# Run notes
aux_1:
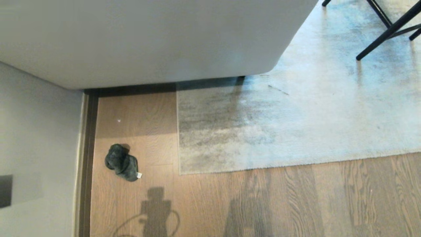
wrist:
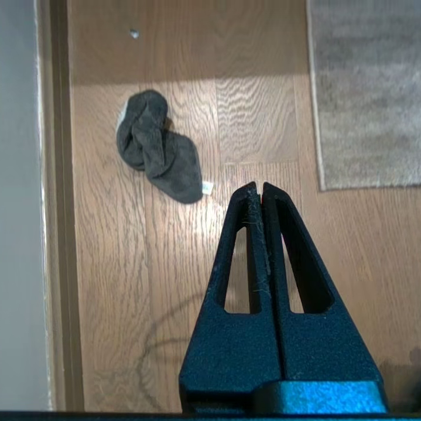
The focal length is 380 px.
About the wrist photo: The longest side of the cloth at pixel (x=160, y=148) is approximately 182 millimetres.
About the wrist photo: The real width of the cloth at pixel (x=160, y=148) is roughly 98 millimetres.
